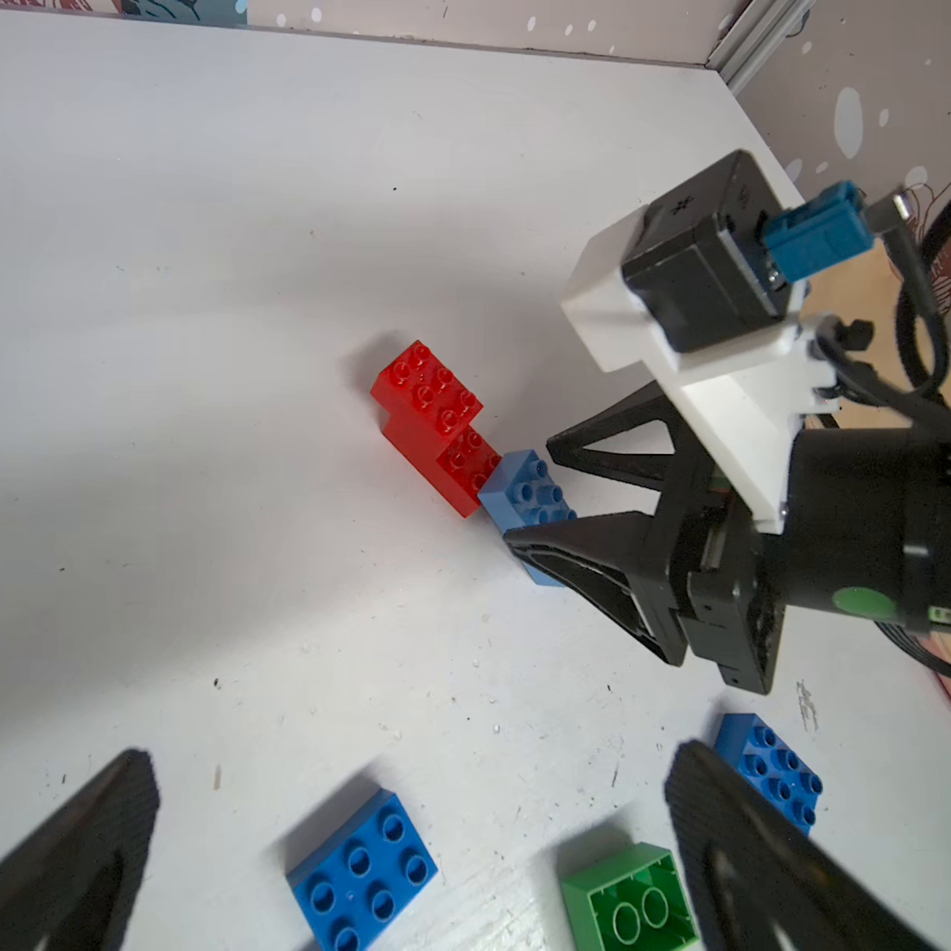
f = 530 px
Q: Straight-line distance, gripper fingertips to the green brick seen at (628, 901)? (in millimeters) Answer in JSON.
A: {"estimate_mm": 208}
Q: Find the gripper-frame vertical offset from the pointing axis to the dark blue brick seen at (364, 869). (in millimeters) Answer in JSON. Use signs: + is down.
A: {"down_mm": 128}
Q: From where this photo was taken, how far away is the dark blue brick seen at (364, 869)? (in millimeters) Answer in JSON.
A: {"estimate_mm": 199}
Q: Can you confirm the dark blue brick seen at (364, 869) lies to the right of the end effector? Answer in JSON.
A: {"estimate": false}
